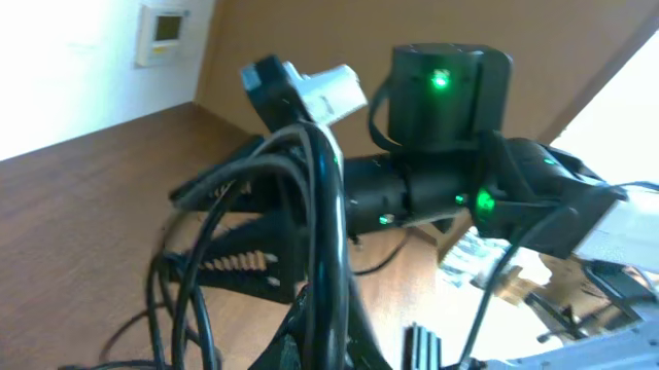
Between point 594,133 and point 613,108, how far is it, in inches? 4.7
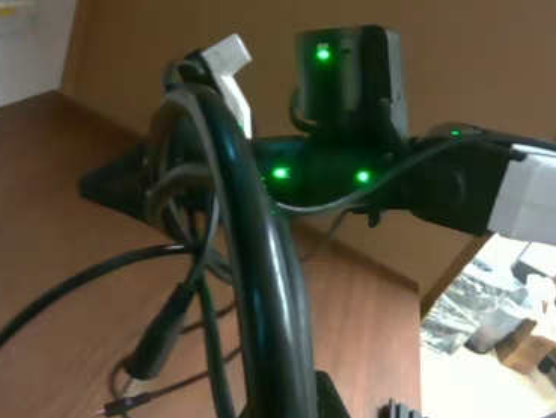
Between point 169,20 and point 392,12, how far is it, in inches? 15.2
